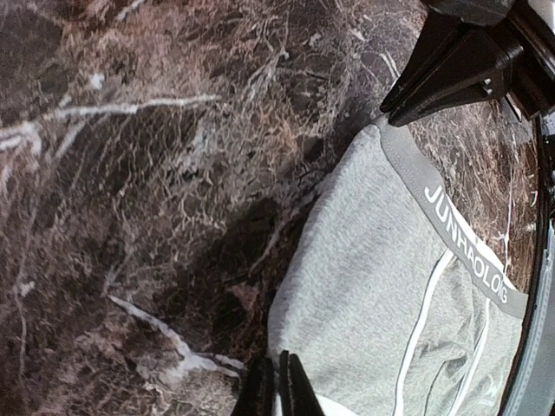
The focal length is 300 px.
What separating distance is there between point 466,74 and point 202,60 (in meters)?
0.133

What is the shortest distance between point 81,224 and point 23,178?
0.119 feet

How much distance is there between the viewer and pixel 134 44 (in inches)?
4.97

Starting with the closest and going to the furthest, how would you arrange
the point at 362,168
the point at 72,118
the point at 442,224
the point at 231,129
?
the point at 72,118
the point at 231,129
the point at 362,168
the point at 442,224

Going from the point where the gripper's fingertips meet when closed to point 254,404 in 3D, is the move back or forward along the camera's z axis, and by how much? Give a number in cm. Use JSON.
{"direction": "back", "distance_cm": 2.9}

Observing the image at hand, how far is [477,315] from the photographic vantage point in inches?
8.05

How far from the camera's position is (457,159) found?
225mm

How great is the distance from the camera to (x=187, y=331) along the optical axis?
122 millimetres

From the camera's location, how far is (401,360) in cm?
16.0

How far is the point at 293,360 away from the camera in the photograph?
84 millimetres

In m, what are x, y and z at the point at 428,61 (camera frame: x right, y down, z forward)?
(0.083, -0.077, 0.127)

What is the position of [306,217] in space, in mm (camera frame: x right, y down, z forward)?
(19, 4, 153)

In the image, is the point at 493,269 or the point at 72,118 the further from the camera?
the point at 493,269

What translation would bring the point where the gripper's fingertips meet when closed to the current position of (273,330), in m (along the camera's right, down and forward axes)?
(-0.001, 0.002, 0.038)

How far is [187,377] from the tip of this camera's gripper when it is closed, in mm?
53

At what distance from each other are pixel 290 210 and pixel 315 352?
7.2 cm

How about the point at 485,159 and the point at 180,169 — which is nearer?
the point at 180,169

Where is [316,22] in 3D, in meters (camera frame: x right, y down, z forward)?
(0.033, -0.131, 0.178)

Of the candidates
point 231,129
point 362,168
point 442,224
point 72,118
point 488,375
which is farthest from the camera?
point 488,375

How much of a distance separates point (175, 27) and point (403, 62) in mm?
183

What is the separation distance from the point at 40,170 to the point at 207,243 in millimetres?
85

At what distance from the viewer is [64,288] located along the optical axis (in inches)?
4.02

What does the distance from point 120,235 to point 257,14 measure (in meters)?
0.151

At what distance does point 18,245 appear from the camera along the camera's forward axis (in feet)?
0.313

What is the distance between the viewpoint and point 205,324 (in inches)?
4.94

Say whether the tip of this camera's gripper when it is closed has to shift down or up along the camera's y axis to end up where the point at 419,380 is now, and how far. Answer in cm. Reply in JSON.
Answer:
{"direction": "down", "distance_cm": 6.5}

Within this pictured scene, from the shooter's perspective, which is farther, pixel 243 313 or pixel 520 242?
pixel 520 242
